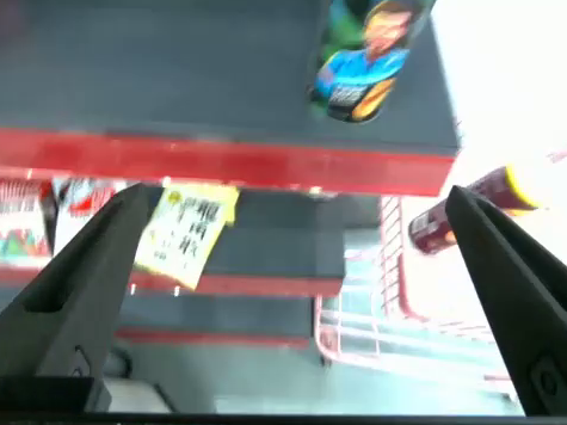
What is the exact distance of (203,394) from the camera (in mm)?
1037

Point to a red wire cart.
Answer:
[398, 313]

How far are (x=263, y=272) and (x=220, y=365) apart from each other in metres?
0.522

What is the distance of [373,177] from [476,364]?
41.02 inches

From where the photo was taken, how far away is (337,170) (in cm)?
31.3

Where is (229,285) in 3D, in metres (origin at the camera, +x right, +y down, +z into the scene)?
(-0.096, 0.130, 0.687)

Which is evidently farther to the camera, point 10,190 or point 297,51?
point 10,190

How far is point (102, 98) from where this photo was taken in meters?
0.297

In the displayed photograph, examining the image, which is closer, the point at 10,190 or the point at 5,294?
the point at 10,190

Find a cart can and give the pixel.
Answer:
(442, 222)

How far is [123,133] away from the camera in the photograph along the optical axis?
11.30 inches

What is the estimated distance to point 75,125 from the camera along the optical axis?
0.934ft

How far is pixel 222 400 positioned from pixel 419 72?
38.51 inches

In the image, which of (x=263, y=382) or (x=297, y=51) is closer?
(x=297, y=51)

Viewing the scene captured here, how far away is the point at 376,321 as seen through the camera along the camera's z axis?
44.30 inches

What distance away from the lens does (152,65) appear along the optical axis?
0.317 meters

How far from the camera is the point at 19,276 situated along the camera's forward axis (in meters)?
0.662

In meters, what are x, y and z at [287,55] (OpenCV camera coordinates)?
(0.003, -0.134, 0.334)

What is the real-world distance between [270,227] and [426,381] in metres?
0.743
